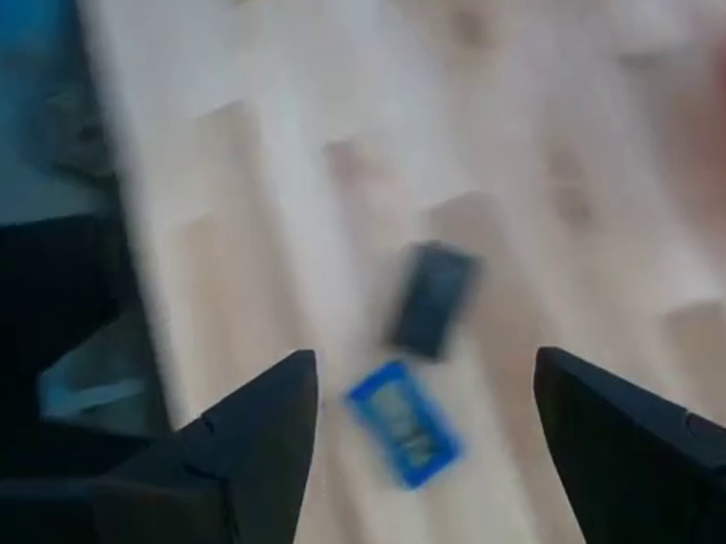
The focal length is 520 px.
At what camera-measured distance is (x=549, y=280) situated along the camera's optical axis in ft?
0.934

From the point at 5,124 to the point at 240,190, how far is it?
1575mm

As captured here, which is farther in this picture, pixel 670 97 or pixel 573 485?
pixel 670 97

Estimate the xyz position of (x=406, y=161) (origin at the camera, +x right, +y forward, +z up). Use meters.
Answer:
(0.027, 0.319, 0.067)

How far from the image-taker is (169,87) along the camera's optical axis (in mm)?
375

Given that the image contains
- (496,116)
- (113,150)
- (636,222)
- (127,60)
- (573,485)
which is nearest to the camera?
(573,485)

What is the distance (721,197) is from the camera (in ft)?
0.884

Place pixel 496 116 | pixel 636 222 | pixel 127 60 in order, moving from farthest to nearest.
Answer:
pixel 127 60 → pixel 496 116 → pixel 636 222

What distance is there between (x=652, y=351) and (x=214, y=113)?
1.015ft

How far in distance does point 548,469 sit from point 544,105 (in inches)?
8.10

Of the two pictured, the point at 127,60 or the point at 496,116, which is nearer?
the point at 496,116

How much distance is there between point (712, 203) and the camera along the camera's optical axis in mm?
270

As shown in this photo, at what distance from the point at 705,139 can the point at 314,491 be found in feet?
0.966

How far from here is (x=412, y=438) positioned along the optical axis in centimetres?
27.4

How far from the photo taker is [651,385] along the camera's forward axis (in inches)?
10.30

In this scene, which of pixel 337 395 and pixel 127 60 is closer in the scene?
pixel 337 395

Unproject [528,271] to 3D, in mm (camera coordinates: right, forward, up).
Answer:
(93, 289, 0)

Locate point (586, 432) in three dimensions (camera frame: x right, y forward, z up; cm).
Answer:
(3.6, 8.2, -2.6)

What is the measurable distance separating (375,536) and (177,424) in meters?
0.139

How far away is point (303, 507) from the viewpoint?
29.7 cm

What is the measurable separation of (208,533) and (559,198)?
278 mm

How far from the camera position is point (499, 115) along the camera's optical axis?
0.310 metres

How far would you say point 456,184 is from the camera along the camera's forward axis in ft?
1.013
